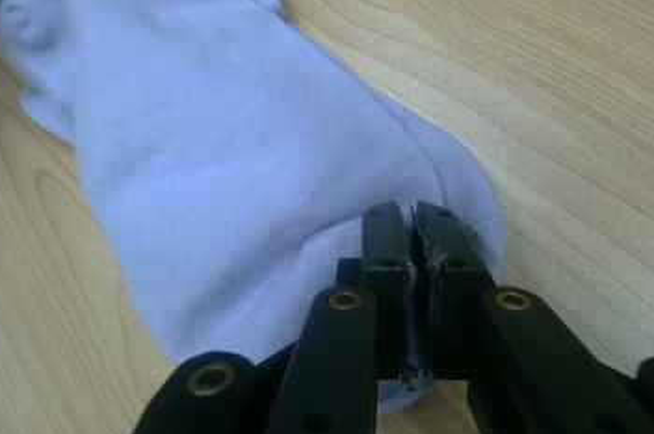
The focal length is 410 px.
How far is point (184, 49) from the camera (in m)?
0.121
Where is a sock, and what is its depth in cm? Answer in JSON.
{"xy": [242, 147], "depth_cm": 10.5}
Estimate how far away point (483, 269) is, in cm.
7.4
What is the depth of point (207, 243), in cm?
9.7
